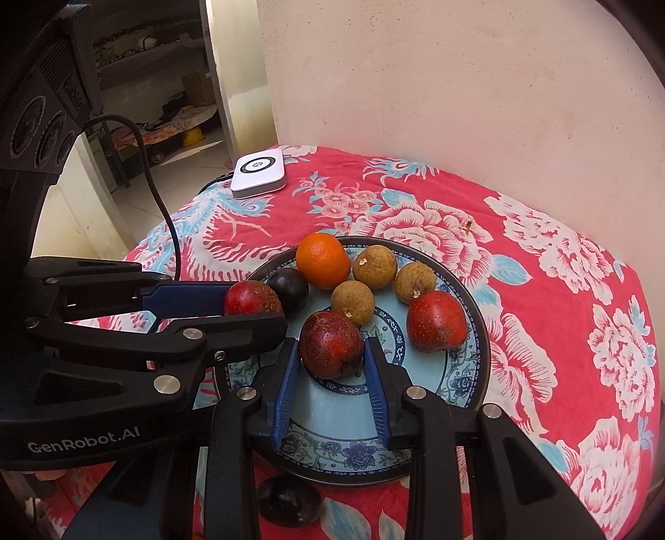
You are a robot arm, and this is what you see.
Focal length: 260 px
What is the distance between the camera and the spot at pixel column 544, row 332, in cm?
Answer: Approximately 12.8 cm.
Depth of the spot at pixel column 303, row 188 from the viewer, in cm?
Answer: 25.1 cm from the camera.
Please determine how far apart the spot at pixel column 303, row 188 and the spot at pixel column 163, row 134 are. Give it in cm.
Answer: Around 272.0 cm.
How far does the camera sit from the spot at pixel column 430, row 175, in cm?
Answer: That's 24.7 cm.
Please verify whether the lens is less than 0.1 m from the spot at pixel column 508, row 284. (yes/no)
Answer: no
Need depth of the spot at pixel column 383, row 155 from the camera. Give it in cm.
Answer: The spot at pixel column 383, row 155 sits about 28.0 cm away.
